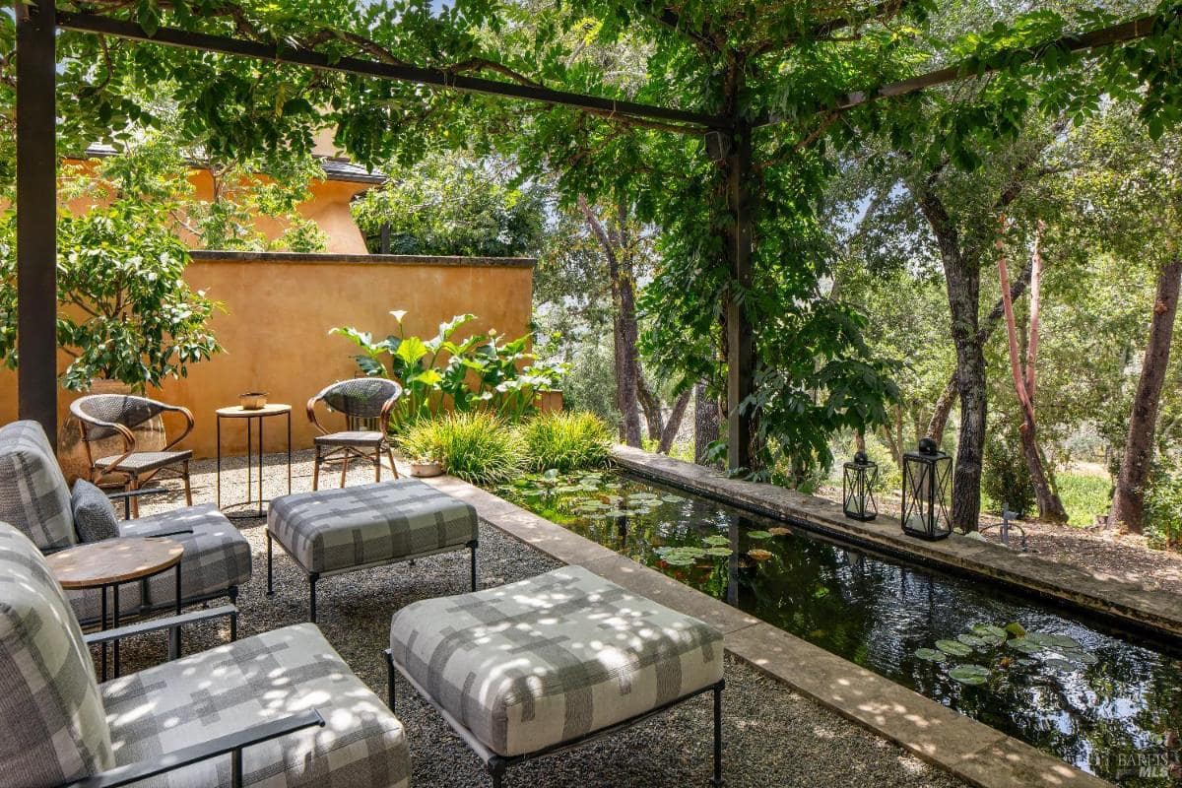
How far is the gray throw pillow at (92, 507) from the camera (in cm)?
295.1
